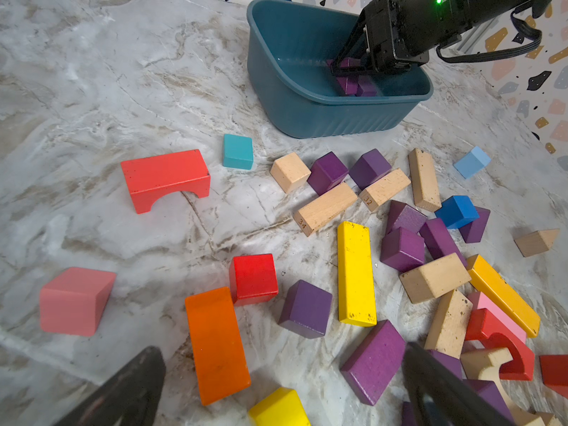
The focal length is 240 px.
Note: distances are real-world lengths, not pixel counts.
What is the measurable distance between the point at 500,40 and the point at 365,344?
2.501 ft

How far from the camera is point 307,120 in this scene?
260mm

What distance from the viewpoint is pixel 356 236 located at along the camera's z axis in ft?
0.76

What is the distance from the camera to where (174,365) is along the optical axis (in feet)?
0.51

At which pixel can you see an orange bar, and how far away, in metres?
(216, 343), 0.145 metres

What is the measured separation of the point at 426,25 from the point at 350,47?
0.11 meters

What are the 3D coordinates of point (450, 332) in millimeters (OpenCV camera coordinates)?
(154, 104, 219)

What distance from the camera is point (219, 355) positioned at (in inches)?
5.61

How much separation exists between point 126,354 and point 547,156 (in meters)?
0.77

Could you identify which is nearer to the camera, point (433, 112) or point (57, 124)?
point (57, 124)

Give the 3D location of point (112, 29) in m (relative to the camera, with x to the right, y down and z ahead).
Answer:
(-0.192, -0.192, 0.272)

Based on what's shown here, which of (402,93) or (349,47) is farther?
(402,93)

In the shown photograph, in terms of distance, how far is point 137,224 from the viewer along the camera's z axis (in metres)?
0.19

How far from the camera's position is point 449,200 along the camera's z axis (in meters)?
0.29

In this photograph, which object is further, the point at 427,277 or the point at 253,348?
the point at 427,277

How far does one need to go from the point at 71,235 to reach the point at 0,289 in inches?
1.71

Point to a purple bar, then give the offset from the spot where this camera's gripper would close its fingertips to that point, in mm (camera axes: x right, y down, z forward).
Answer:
(374, 361), offset (70, 56, 90)

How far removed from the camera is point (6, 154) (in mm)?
179

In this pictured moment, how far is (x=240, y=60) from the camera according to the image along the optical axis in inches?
12.61
